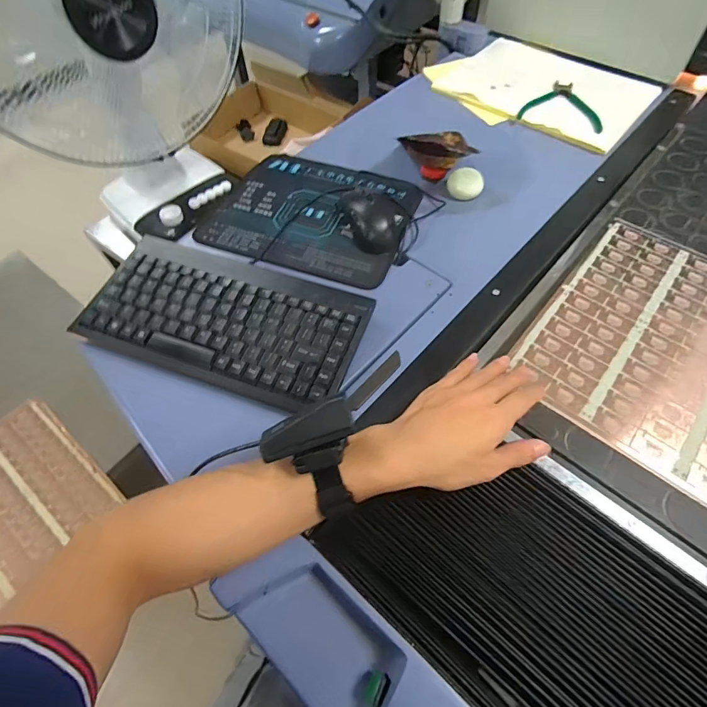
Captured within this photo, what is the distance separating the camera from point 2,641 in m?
0.218

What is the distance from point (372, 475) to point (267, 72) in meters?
1.351

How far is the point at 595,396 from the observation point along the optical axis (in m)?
0.405

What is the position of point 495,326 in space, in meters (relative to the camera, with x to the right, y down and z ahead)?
(0.154, -0.029, 0.451)

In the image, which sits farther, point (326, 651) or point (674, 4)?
point (674, 4)

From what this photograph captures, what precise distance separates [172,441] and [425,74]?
0.739 metres

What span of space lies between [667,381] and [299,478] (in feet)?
1.222

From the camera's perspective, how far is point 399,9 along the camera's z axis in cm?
125.4

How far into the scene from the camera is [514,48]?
2.551ft

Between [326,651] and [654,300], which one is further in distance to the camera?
[654,300]

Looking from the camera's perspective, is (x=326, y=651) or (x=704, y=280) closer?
(x=326, y=651)

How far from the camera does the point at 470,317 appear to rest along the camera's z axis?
459mm

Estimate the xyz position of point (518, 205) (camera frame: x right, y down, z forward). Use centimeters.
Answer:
(22.4, -20.1, 56.5)

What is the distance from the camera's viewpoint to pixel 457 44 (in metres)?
0.779

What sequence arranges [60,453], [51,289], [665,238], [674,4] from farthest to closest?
[51,289]
[674,4]
[60,453]
[665,238]

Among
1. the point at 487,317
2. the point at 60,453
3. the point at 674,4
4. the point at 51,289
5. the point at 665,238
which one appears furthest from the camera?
the point at 51,289

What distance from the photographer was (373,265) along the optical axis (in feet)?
1.648

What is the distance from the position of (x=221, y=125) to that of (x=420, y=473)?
1156mm

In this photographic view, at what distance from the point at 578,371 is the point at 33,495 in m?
0.779

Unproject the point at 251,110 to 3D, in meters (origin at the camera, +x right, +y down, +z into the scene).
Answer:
(-0.288, -0.689, 1.178)

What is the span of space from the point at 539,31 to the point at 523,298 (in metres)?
0.695

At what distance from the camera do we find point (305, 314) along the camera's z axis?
432 mm

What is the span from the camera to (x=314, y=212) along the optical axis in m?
0.554
